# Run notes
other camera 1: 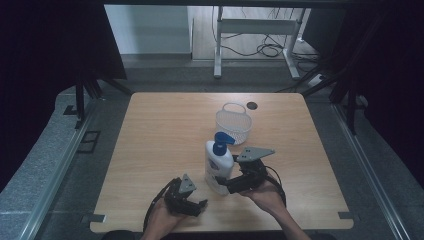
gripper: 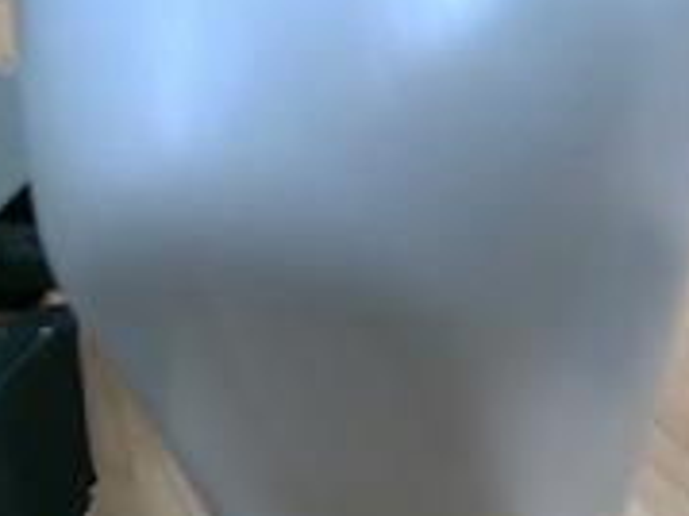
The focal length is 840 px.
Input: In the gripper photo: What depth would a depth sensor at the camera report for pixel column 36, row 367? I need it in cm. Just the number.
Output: 8.4
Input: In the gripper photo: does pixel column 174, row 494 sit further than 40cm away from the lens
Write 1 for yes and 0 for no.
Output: 0
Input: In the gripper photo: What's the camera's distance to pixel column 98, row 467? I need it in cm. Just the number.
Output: 24.5
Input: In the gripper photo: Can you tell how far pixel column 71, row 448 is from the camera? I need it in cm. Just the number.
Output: 9.0
